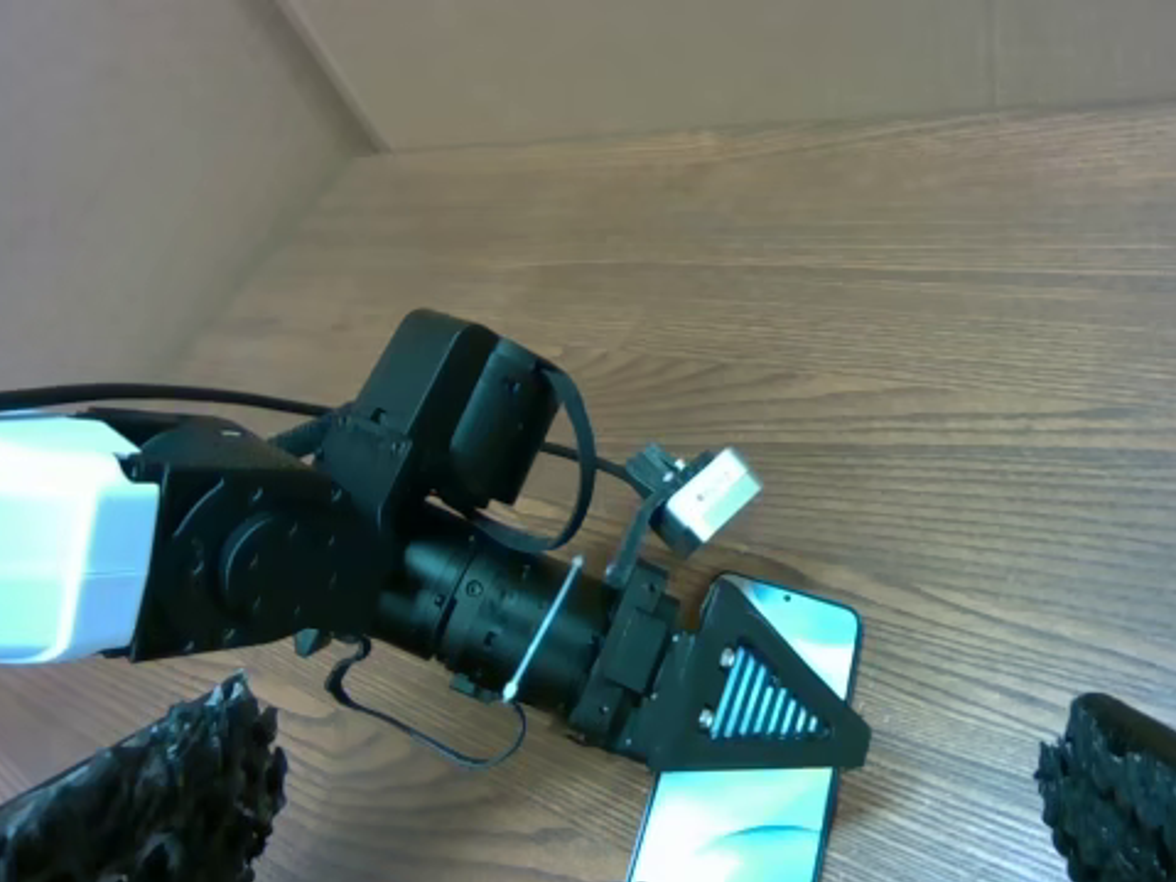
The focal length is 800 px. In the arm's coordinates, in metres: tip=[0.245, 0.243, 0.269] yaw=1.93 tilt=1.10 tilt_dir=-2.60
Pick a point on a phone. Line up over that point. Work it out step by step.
Phone: pixel (737, 824)
Where the gripper would land: below the picture
Error right in the picture ≈ -0.073 m
Error up in the picture ≈ 0.044 m
Picture right, in the arm's axes = (cos(yaw), sin(yaw)) = (cos(1.93), sin(1.93)) = (-0.352, 0.936)
Picture up, in the arm's axes = (-sin(yaw), cos(yaw)) = (-0.936, -0.352)
Move = error right × picture right + error up × picture up = -0.073 × (-0.352, 0.936) + 0.044 × (-0.936, -0.352) = (-0.015, -0.084) m
Target = tip + move = (0.245, 0.243) + (-0.015, -0.084) = (0.230, 0.159) m
Distance to move = √((-0.015)² + (-0.084)²) = 0.085 m
Lined up before moving (within 0.02 m)? 0.085 ≥ 0.02, so no
